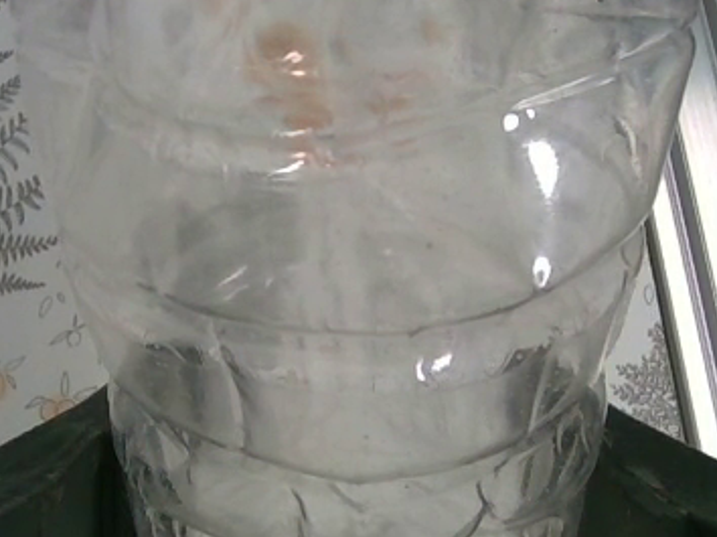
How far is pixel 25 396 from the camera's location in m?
0.346

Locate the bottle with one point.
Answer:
(357, 181)

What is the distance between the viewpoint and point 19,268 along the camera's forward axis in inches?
14.25

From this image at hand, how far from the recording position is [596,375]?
31.9cm

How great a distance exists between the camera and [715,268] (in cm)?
32.9

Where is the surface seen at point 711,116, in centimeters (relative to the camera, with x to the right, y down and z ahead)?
(15.4, -6.6, 34.5)

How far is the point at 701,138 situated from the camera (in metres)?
0.343

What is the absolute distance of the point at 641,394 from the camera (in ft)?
1.047

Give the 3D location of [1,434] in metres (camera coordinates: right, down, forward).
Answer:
(-0.156, 0.073, 0.343)

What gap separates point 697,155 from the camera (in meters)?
0.341

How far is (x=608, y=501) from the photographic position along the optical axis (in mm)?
91
